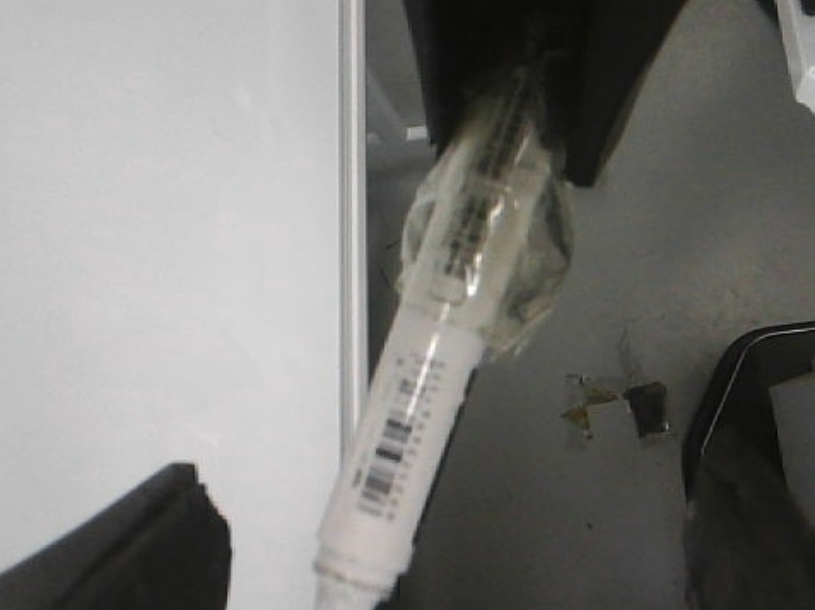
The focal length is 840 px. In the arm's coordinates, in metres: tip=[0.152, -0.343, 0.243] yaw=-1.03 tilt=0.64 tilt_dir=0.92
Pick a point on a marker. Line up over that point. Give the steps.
Marker: at (412, 428)
Where the gripper would land: (640, 548)
Offset right in the picture ≈ -0.008 m
Offset up in the picture ≈ 0.021 m
Picture right, in the arm's axes = (cos(yaw), sin(yaw)) = (cos(-1.03), sin(-1.03)) = (0.515, -0.857)
Picture up, in the arm's axes = (-sin(yaw), cos(yaw)) = (0.857, 0.515)
Move = offset right × picture right + offset up × picture up = -0.008 × (0.515, -0.857) + 0.021 × (0.857, 0.515) = (0.014, 0.018) m
Target = tip + move = (0.152, -0.343) + (0.014, 0.018) = (0.166, -0.325) m
Length of the move = √(0.014² + 0.018²) = 0.023 m
Lined up before the move (within 0.02 m)? 0.023 ≥ 0.02, so no
